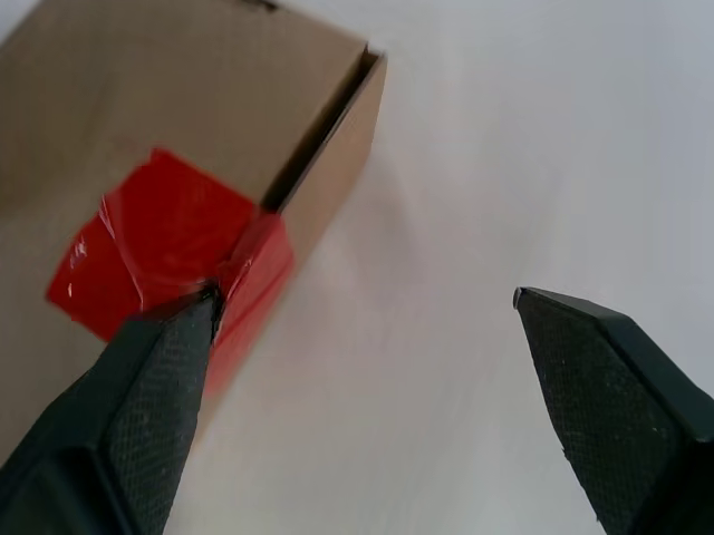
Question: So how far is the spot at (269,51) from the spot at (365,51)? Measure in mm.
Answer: About 26mm.

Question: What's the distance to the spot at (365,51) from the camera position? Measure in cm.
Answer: About 12.2cm.

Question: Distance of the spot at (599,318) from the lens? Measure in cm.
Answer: About 7.5cm.

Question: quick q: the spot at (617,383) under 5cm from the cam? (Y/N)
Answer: N.

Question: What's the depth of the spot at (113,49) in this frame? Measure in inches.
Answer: About 4.9in.

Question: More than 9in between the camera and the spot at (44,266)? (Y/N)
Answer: N.

